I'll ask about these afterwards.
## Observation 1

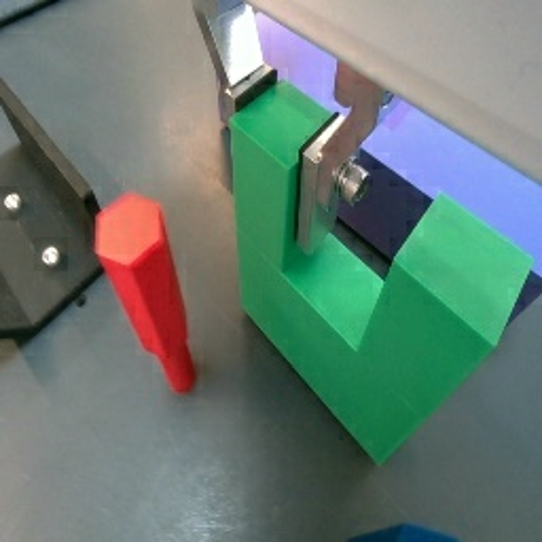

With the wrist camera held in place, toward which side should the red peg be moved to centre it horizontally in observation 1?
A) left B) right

B

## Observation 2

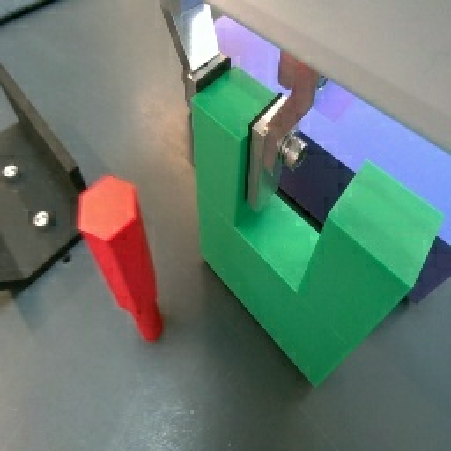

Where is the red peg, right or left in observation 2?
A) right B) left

B

